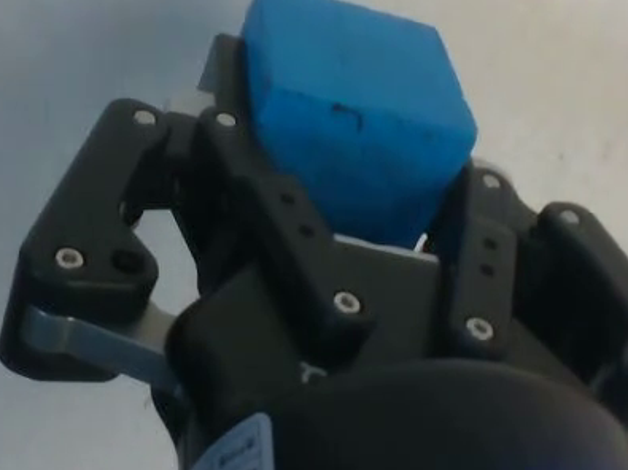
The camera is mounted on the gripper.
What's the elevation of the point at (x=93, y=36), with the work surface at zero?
Its height is 0.0 inches.
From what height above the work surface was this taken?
The camera is at 12.0 inches.
